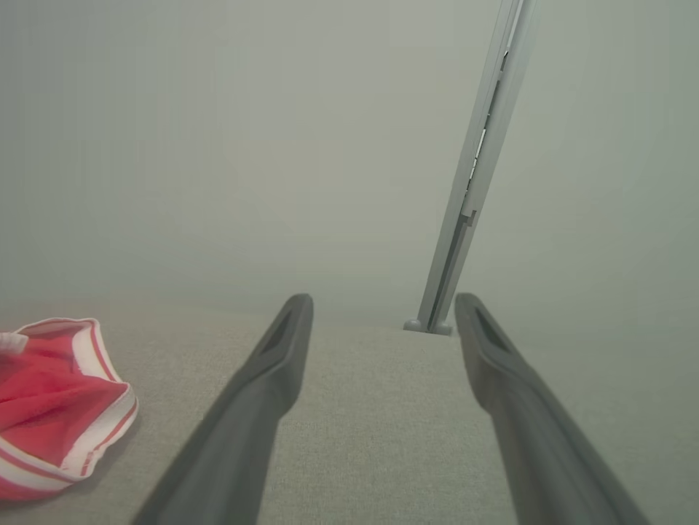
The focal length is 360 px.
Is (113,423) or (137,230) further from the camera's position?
(137,230)

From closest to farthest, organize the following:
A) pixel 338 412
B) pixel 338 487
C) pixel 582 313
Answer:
pixel 338 487
pixel 338 412
pixel 582 313

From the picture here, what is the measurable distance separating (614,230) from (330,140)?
0.608 metres

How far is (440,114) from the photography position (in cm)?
62.9

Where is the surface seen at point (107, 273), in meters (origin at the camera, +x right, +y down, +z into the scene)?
(-0.462, 0.021, 0.728)

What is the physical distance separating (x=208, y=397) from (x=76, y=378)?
94 mm

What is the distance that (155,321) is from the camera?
0.417 m

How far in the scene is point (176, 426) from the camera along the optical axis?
27.2 centimetres

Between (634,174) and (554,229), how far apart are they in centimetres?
18.6

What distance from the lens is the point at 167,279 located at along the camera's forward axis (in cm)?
73.3

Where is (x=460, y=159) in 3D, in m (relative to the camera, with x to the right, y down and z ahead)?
(0.207, -0.191, 0.654)

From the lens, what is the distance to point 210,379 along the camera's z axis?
1.072ft

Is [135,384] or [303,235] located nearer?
[135,384]

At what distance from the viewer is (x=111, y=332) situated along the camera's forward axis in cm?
38.1

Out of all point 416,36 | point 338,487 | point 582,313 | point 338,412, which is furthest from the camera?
point 582,313

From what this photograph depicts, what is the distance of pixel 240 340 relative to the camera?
1.302 feet

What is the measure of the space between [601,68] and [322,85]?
0.498 m

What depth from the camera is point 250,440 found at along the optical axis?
0.217 ft

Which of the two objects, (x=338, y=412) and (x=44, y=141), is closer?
(x=338, y=412)

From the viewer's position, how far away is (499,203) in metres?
0.687

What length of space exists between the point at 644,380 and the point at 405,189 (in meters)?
0.487

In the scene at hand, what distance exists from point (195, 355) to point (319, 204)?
390 mm

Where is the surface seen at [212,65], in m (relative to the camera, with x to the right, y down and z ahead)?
(-0.217, -0.316, 0.605)
